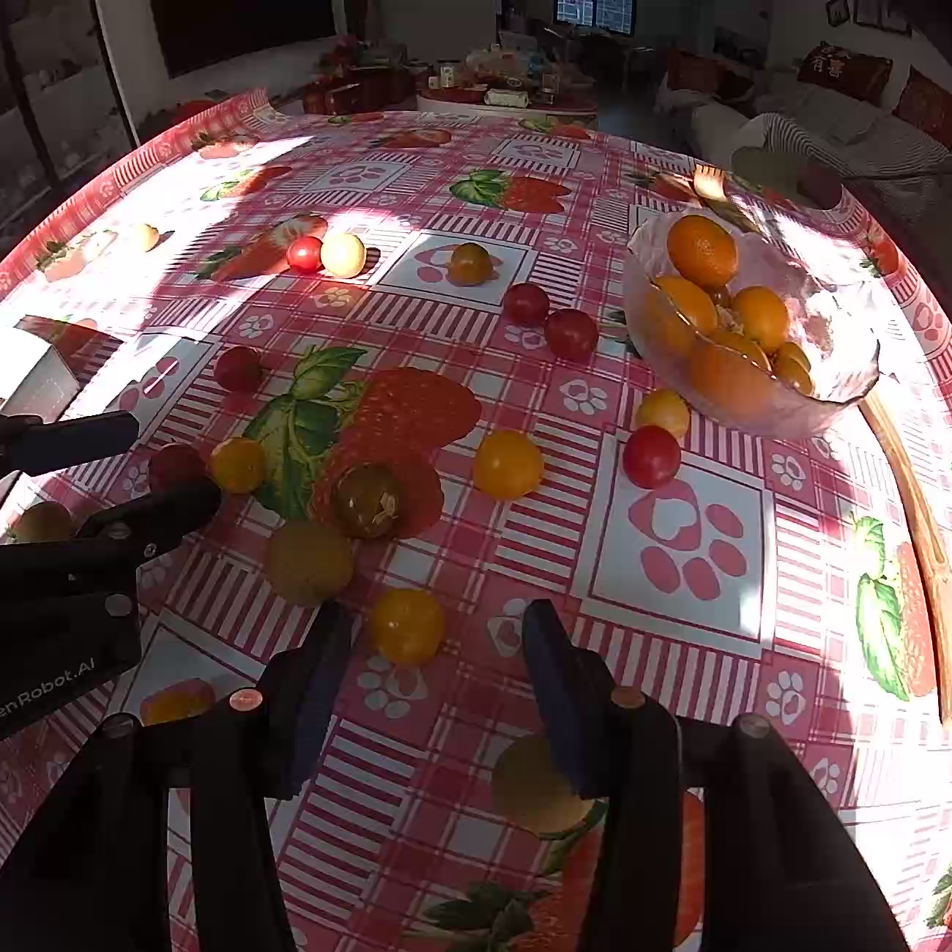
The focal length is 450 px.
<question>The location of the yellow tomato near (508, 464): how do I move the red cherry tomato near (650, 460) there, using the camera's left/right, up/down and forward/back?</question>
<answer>47 mm left, then 2 mm down, then 0 mm forward</answer>
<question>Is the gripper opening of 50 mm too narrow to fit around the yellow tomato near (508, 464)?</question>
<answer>no</answer>
